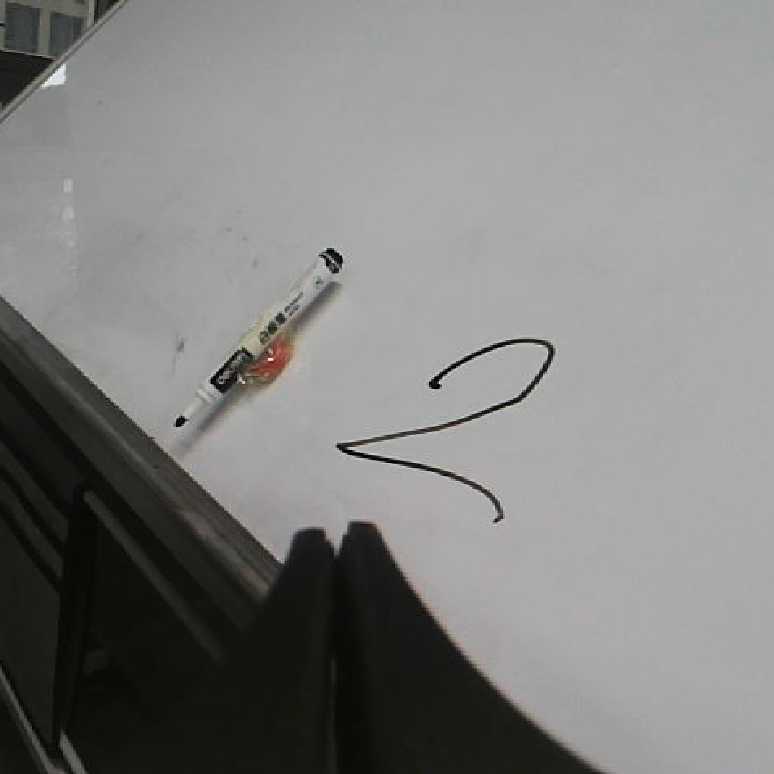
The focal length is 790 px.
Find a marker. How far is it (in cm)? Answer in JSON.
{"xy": [326, 266], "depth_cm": 46.1}
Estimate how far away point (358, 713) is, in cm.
8.1
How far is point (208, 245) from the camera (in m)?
0.568
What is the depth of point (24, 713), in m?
0.810
